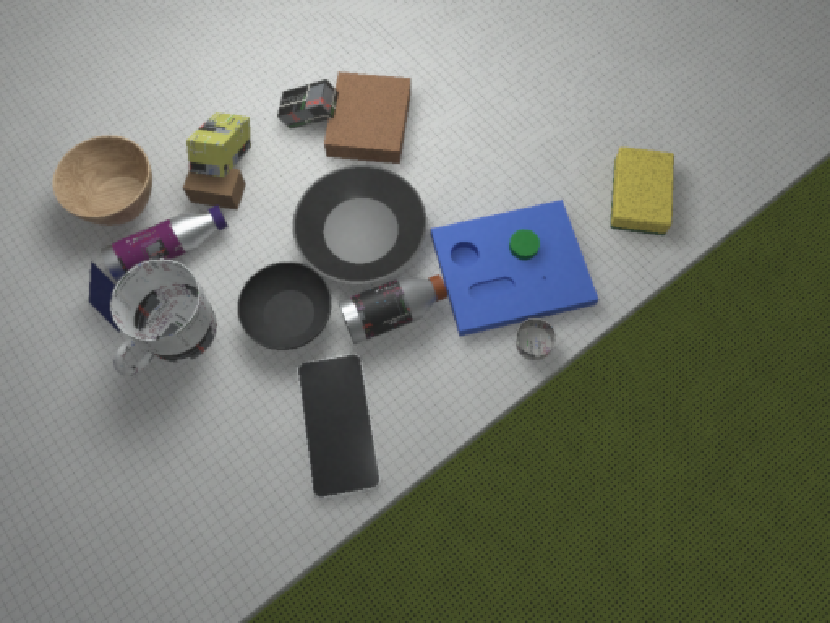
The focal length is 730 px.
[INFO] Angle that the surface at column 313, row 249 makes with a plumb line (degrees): 59
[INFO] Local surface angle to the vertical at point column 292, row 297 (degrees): 87
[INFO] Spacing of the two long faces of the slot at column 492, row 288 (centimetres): 2
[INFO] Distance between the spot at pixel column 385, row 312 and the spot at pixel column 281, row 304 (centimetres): 14
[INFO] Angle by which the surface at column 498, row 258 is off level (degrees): 0
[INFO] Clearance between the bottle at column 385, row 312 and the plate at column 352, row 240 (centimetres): 1
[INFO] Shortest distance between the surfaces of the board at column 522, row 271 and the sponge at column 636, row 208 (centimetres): 5
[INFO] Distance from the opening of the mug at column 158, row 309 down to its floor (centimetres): 9
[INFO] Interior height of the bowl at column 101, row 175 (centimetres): 6
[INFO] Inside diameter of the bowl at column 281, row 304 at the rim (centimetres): 11
